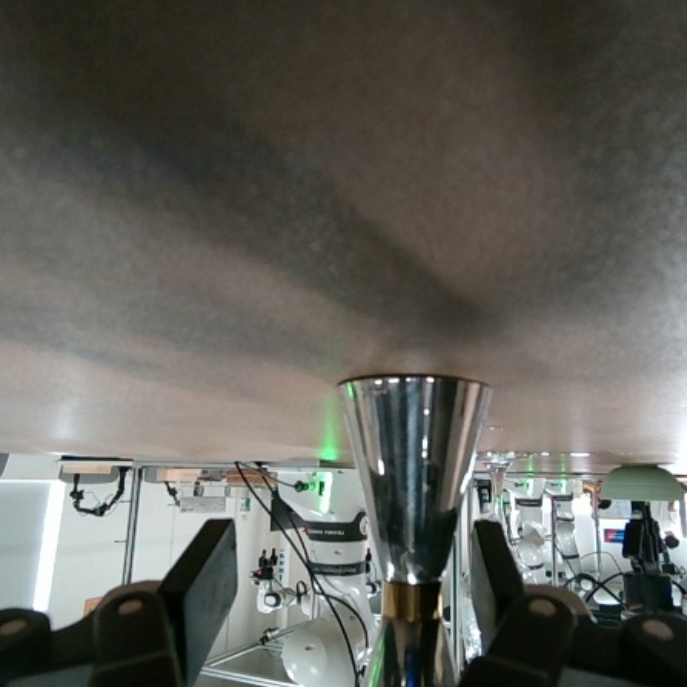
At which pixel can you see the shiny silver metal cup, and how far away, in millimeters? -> (x=412, y=460), 143 mm
